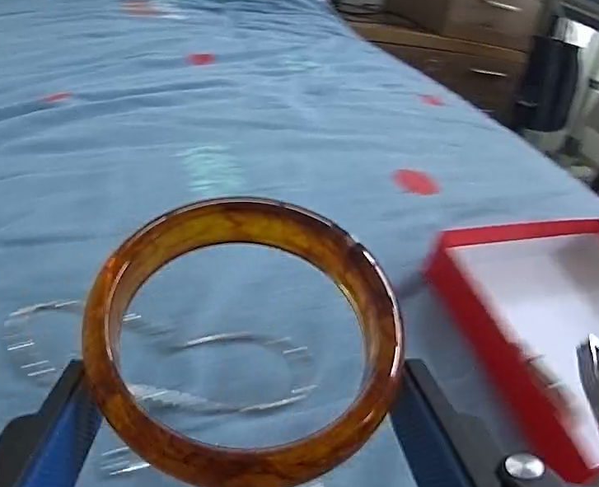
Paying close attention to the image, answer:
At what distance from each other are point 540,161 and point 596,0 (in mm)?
958

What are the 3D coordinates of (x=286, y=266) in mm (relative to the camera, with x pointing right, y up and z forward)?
(-9, -16, 352)

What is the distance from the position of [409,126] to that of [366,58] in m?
0.306

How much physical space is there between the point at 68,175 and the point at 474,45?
165.6 cm

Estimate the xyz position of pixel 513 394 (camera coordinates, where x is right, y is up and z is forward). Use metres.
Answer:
(0.132, -0.091, 0.280)

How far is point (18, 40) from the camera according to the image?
0.685 meters

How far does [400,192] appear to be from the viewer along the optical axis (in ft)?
1.558

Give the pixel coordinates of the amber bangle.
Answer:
(243, 350)

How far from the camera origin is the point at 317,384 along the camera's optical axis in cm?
27.4

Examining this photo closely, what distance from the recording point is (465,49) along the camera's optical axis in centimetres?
166.1

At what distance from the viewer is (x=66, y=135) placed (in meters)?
0.445

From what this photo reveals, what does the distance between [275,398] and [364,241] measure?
0.564ft

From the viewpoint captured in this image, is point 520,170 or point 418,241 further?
point 520,170

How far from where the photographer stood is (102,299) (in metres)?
0.108

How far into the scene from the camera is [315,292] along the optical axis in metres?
0.336

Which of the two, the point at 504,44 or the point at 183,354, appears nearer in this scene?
the point at 183,354

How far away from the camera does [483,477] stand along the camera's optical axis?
7.6 cm

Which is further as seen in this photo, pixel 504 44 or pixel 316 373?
pixel 504 44
